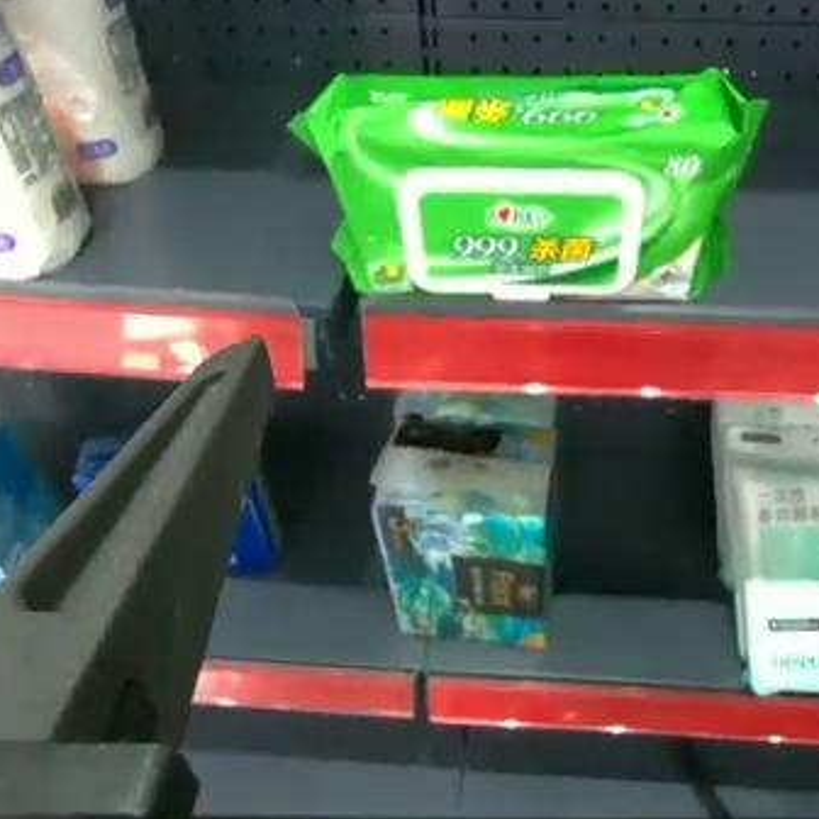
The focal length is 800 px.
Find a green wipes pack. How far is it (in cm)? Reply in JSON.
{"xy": [532, 186], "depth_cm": 36.7}
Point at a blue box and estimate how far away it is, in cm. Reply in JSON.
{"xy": [257, 552], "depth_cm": 75.4}
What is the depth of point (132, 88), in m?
0.502
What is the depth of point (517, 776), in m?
1.004
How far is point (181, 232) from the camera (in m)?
0.469
